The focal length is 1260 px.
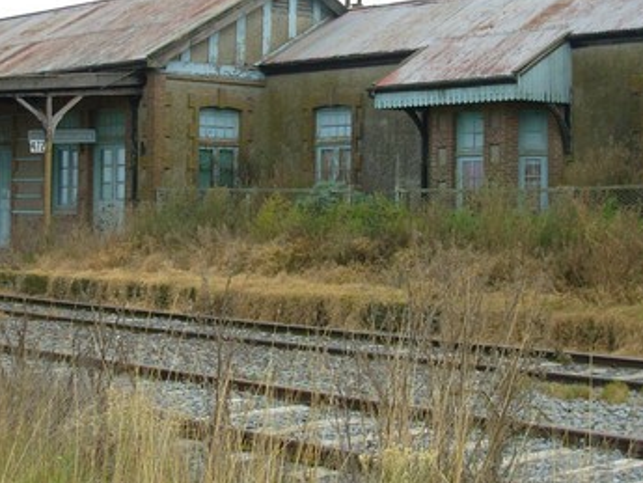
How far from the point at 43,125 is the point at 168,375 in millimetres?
15413

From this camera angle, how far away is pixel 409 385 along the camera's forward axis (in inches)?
188

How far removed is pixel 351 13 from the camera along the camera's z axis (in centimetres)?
2903

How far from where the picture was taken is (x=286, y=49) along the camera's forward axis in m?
27.3

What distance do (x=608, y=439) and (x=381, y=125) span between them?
17614 mm

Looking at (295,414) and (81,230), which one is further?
(81,230)

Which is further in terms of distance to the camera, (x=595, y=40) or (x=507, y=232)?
(x=595, y=40)

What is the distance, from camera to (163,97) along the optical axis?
24.5m

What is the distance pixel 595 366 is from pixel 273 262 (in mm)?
6932

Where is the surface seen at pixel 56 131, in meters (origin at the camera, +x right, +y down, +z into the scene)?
(-5.40, -2.24, 25.62)

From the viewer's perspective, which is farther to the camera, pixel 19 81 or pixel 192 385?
pixel 19 81

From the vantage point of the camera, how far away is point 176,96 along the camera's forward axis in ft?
81.6

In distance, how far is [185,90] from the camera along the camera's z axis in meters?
25.1

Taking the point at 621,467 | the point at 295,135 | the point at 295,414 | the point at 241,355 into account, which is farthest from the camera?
the point at 295,135

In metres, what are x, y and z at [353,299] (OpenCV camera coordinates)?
(0.37, 0.67, 14.85)

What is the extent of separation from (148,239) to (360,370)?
15.4 metres

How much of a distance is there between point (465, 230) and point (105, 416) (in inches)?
431

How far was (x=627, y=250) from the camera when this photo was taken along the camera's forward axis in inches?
571

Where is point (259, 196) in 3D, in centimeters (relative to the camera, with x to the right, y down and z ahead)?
(-105, -77, 2148)

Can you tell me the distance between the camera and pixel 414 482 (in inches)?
170

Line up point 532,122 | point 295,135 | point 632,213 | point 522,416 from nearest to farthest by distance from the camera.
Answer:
1. point 522,416
2. point 632,213
3. point 532,122
4. point 295,135

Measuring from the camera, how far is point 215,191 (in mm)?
20882

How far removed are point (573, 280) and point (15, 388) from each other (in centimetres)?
983
